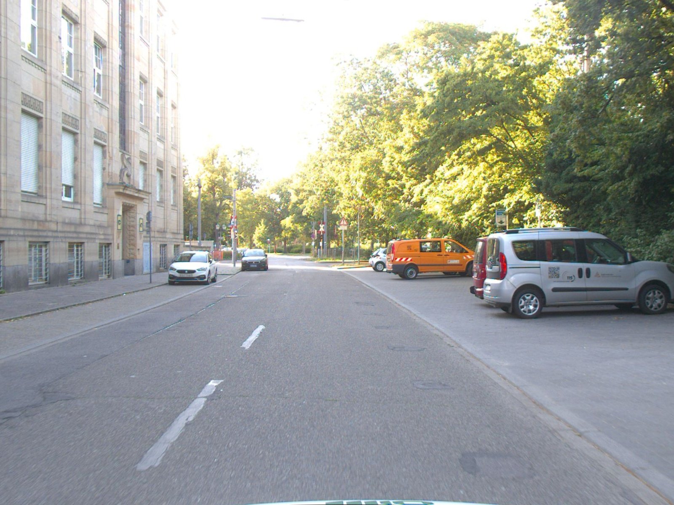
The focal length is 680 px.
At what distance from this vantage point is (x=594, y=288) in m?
14.4

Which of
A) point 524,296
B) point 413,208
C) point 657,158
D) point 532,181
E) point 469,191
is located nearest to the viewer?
point 524,296

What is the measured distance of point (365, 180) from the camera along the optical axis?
5060 cm

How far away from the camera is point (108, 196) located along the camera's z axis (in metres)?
30.7

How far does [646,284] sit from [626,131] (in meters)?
5.46

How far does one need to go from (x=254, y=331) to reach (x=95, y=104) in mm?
20023

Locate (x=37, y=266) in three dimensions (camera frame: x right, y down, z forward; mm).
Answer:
(-10470, 472, 23884)

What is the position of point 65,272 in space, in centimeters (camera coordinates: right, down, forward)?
(-1003, 68, 2524)

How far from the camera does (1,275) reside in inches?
822

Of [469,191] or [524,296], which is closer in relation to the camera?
[524,296]

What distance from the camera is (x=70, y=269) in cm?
2591

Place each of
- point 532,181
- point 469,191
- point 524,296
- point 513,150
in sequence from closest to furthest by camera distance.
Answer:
1. point 524,296
2. point 532,181
3. point 513,150
4. point 469,191

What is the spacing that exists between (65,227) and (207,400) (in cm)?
2074

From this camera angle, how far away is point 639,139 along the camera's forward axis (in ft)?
64.3

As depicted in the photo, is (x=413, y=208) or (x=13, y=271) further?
(x=413, y=208)

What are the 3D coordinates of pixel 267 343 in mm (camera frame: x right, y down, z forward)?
(-1120, 1401, 10990)

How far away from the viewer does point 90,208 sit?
28143 millimetres

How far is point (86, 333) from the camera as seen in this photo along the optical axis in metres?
13.0

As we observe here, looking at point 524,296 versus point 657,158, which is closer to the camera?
point 524,296

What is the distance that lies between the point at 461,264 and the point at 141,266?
16.4 meters

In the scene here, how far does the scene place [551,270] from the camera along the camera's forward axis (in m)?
14.8

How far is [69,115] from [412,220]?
70.7 ft

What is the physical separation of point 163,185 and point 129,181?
7.18 metres
